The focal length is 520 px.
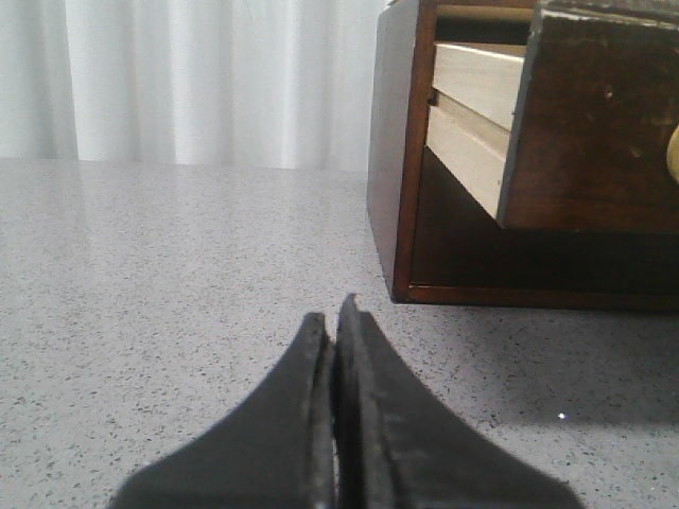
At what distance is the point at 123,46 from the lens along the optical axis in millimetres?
700

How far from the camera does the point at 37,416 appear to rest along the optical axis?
0.246m

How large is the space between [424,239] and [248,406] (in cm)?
29.1

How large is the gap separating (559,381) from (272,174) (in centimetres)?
53.0

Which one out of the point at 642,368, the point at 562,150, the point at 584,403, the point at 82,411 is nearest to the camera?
the point at 562,150

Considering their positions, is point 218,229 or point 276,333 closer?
point 276,333

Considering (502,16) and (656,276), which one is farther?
(656,276)

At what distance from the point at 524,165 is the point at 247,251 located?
0.306 m

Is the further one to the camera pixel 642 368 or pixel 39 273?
pixel 39 273

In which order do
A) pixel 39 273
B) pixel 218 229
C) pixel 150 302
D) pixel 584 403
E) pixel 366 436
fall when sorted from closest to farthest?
1. pixel 366 436
2. pixel 584 403
3. pixel 150 302
4. pixel 39 273
5. pixel 218 229

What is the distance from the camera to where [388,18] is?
1.433 ft

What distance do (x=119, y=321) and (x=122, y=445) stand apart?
0.116 meters

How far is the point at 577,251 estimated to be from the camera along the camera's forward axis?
0.361m

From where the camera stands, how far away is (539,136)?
18.5 cm

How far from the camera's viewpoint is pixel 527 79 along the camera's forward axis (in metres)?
0.180

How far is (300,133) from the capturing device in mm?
756

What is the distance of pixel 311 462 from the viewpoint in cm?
6.1

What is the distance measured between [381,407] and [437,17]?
28.9cm

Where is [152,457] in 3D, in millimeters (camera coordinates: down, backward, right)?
(97, -225, -81)

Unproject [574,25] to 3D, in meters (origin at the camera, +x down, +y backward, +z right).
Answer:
(-0.067, -0.172, 0.077)

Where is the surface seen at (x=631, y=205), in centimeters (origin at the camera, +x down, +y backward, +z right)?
(-1.0, -19.4, 10.8)

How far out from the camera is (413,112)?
1.085ft

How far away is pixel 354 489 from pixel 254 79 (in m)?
0.703
